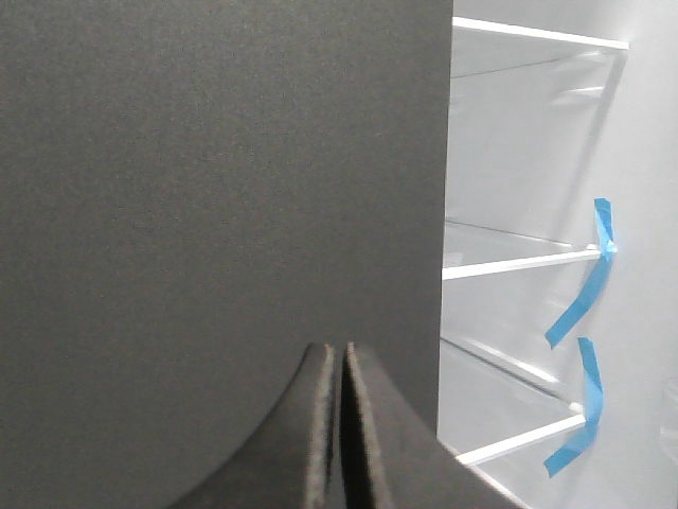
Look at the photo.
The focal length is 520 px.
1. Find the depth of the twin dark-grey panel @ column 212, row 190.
30.8 centimeters
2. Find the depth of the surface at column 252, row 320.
33.5 centimeters
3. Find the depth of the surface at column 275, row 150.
32.3 centimeters
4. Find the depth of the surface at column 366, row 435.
8.0 centimeters
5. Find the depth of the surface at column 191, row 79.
29.5 centimeters
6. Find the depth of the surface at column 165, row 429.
32.1 centimeters
